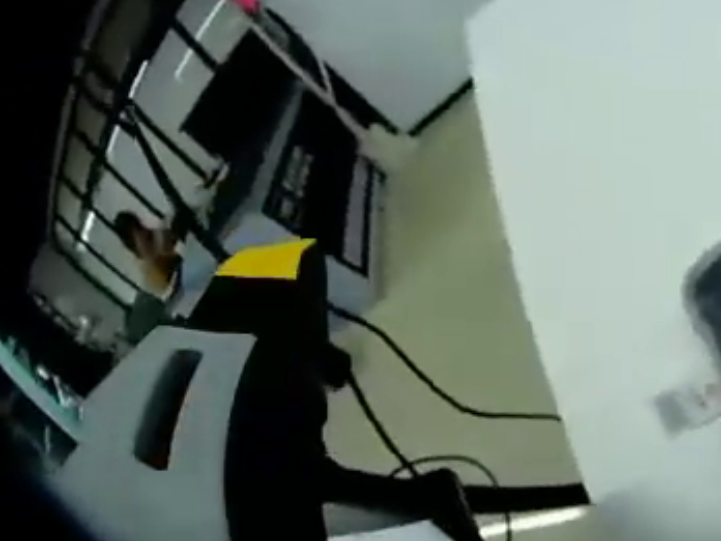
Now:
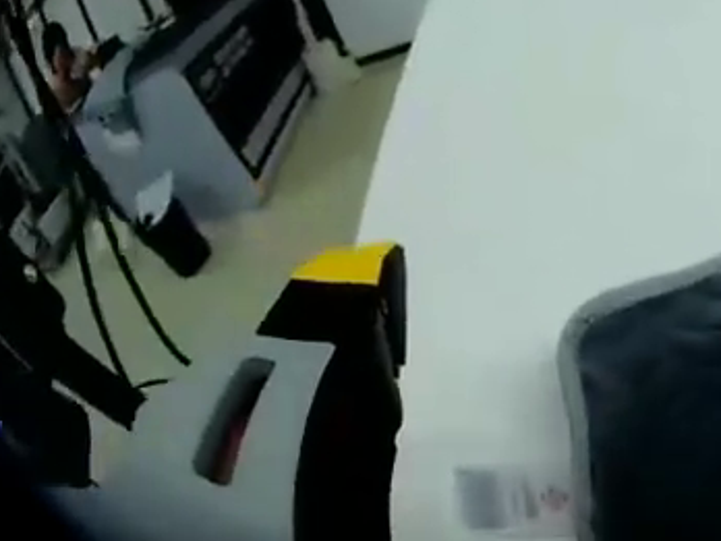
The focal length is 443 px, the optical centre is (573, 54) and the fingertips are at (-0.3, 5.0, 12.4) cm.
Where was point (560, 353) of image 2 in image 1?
[684, 304]
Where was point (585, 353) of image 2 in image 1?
[699, 298]
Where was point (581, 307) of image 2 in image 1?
[689, 269]
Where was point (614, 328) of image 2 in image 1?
[711, 276]
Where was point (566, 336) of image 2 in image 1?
[685, 293]
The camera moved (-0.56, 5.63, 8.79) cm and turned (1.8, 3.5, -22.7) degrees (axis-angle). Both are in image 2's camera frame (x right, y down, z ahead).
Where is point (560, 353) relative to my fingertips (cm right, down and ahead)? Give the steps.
In image 1: (684, 304)
Lens distortion: too large to triangulate
Depth by eye ≈ 13.7 cm
Right of the camera ≈ -0.5 cm
Down from the camera ≈ 11.1 cm
From the fingertips = (right, down, depth) - fingertips = (-0.5, 11.1, 13.7) - (-0.3, 5.0, 12.4) = (-0.2, 6.1, 1.3) cm
Between the fingers? no
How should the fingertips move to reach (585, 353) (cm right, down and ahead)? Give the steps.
In image 1: (699, 298)
Lens distortion: too large to triangulate
Depth by eye ≈ 13.3 cm
Right of the camera ≈ 0.4 cm
Down from the camera ≈ 10.8 cm
From the fingertips = (right, down, depth) - fingertips = (0.4, 10.8, 13.3) - (-0.3, 5.0, 12.4) = (0.7, 5.8, 0.9) cm
Between the fingers? no
